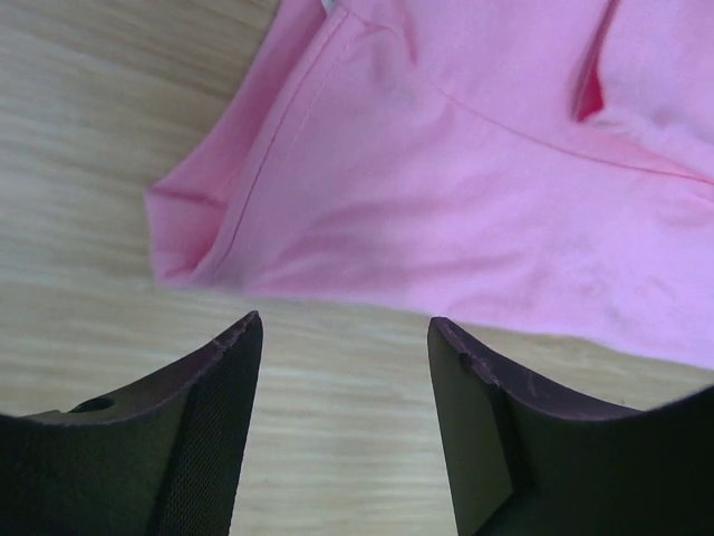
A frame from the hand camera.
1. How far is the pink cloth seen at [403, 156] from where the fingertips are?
0.066 meters
